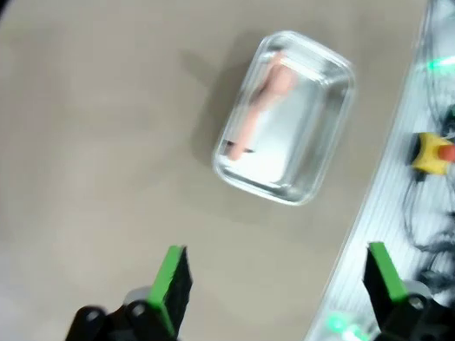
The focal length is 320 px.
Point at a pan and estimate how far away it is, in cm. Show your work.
Position in the image: (284, 116)
Opposite edges: (256, 194), (318, 43)
Span in the image = sqrt((318 - 256)^2 + (194 - 43)^2) = 163 px
Actual span: about 19.3 cm
Distance from the camera = focal length * actual span / span in the image = 320 * 19.3 / 163 = 37.9 cm
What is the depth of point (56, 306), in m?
0.326
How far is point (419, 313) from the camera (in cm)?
8.9
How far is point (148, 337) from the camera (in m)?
0.079
